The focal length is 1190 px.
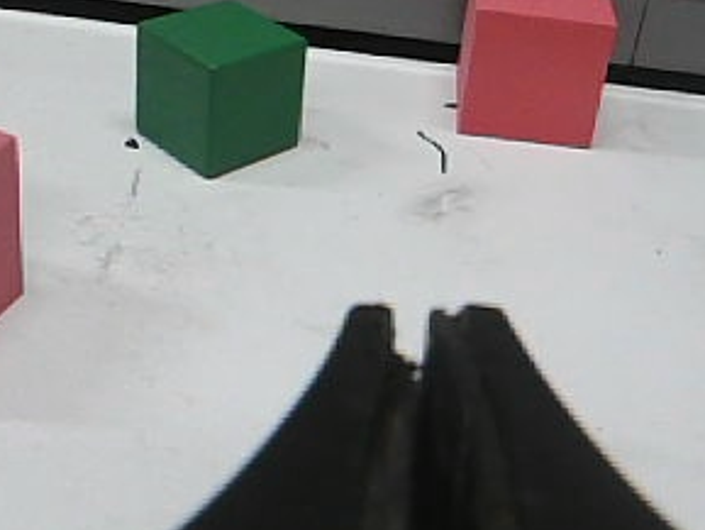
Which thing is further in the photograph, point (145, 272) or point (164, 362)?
point (145, 272)

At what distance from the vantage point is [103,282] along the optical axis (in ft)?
1.347

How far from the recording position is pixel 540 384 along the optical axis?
0.105 metres

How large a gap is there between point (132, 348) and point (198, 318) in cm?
2.5

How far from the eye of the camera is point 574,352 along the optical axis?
0.402 m

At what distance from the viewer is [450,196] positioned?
476 millimetres

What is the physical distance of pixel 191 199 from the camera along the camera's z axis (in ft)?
1.498

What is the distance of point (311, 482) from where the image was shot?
0.088m

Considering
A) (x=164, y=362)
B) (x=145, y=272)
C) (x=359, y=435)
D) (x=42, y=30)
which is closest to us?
(x=359, y=435)

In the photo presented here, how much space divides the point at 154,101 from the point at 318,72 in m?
0.104

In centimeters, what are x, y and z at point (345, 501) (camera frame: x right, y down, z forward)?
(0.0, 1.6, 8.4)

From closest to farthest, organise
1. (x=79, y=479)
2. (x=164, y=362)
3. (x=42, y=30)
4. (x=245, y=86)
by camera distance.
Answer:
(x=79, y=479) < (x=164, y=362) < (x=245, y=86) < (x=42, y=30)

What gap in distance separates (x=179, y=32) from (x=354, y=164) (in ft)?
0.288

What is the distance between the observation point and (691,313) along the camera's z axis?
16.75 inches

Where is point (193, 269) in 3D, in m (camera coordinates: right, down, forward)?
(-0.054, 0.001, 0.420)

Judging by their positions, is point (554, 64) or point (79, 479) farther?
point (554, 64)

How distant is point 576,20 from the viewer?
48.2 centimetres

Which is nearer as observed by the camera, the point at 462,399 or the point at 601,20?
the point at 462,399

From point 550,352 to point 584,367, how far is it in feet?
0.040

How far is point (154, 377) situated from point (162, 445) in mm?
30

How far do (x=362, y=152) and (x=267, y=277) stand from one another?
3.76 inches

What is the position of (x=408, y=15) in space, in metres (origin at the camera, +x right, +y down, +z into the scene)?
(0.027, -0.120, 0.567)

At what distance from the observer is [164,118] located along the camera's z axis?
0.472 metres
